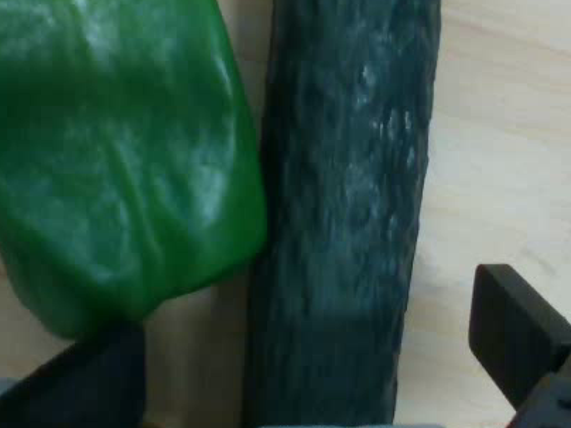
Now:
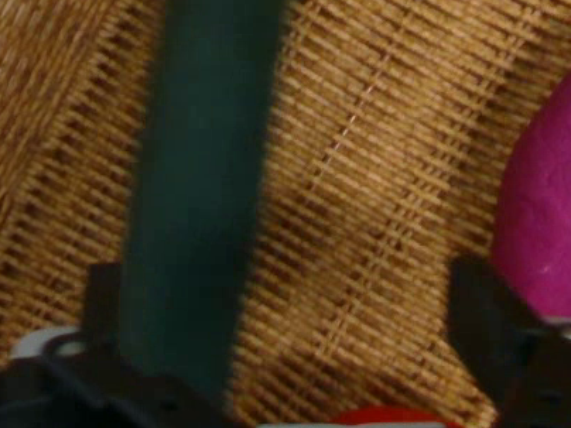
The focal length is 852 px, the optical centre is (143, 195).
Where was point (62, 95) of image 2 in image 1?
out of view
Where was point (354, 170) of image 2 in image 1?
out of view
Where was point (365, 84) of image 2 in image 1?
out of view
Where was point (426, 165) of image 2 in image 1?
out of view
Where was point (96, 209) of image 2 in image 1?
out of view
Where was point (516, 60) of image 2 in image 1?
out of view
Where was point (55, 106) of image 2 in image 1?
out of view
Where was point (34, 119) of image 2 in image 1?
out of view
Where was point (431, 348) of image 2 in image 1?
out of view
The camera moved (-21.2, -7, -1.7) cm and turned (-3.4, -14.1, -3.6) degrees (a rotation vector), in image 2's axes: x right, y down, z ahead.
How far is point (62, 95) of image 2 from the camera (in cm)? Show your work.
Same point in image 1: out of view, so can't triangulate
Depth by eye ≈ 29.5 cm
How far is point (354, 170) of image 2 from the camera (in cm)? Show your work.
Same point in image 1: out of view, so can't triangulate
Depth by eye ≈ 27.6 cm
